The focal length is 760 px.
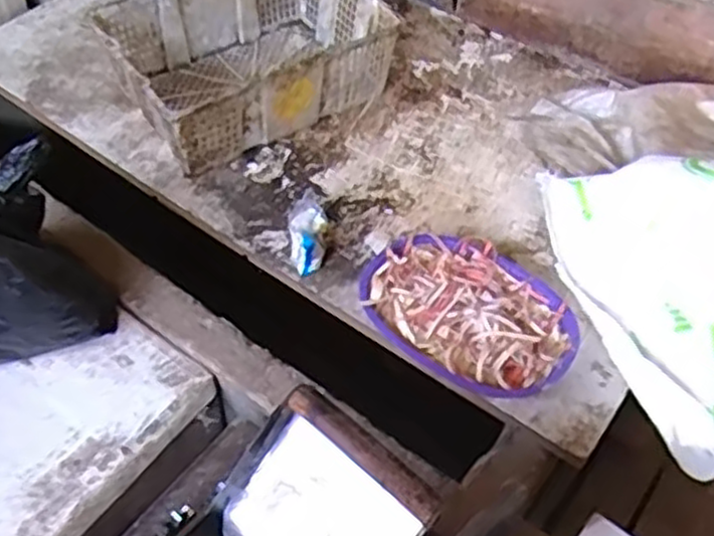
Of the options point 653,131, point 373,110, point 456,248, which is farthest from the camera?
point 373,110

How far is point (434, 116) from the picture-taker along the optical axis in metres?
1.44

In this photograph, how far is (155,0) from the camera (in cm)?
140.2

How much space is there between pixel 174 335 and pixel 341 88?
22.16 inches

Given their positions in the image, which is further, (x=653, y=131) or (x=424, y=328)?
(x=653, y=131)

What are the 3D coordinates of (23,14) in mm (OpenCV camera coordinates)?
(-729, -554, 1637)

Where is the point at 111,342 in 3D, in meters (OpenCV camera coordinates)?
(-0.364, 0.110, 1.126)

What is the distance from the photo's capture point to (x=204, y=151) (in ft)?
4.27

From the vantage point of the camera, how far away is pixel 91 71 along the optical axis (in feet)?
4.98

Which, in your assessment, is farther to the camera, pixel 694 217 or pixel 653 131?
pixel 653 131

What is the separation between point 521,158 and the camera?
136.6 cm

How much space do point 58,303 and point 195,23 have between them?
0.71m

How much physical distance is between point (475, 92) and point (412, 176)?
26.9cm

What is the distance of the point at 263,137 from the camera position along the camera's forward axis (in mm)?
1366

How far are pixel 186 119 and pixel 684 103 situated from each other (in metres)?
0.87

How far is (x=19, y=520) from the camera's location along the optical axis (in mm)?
958

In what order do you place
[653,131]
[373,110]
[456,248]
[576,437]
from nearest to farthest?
[576,437] < [456,248] < [653,131] < [373,110]

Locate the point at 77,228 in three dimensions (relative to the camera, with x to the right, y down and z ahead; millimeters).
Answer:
(-470, -66, 1273)

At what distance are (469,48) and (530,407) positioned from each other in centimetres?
83.8

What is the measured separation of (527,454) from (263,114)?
71.3 centimetres

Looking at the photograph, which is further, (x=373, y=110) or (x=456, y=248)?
(x=373, y=110)

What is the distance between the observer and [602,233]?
1081 mm

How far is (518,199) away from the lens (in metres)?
1.30
